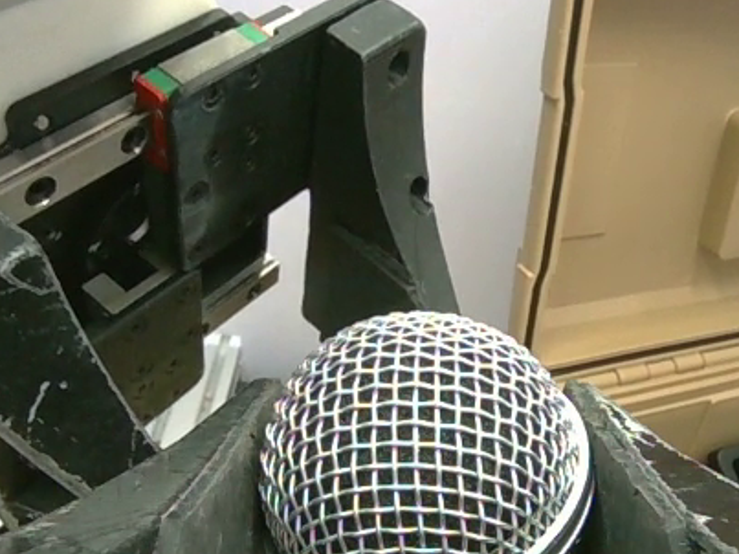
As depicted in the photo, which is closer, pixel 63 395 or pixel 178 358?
pixel 63 395

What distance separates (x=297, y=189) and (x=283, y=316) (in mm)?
490

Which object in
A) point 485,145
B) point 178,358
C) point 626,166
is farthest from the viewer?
point 485,145

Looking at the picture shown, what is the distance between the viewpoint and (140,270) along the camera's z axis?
0.18 metres

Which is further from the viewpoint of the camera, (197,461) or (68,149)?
(68,149)

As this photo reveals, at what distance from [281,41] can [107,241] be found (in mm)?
56

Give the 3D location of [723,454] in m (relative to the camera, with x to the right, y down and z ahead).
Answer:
(0.208, 0.104, 0.448)

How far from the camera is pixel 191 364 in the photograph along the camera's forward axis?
8.19 inches

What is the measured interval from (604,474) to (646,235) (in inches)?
14.62

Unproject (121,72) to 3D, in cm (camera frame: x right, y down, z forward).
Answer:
(-4.5, -3.7, 15.0)

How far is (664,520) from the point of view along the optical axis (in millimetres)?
73

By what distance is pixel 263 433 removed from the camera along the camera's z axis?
0.396ft

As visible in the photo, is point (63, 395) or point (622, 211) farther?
point (622, 211)

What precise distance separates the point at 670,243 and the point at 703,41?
116 mm

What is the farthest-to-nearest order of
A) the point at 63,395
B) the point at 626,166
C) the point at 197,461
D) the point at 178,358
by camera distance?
the point at 626,166 → the point at 178,358 → the point at 63,395 → the point at 197,461

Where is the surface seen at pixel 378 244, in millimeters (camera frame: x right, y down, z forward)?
(2, -7, 188)

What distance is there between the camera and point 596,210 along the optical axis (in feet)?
1.37

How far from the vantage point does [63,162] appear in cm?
14.5

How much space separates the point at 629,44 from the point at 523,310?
138mm

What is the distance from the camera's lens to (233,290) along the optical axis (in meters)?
0.22

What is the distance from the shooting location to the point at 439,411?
105 mm

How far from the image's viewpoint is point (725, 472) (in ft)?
1.45
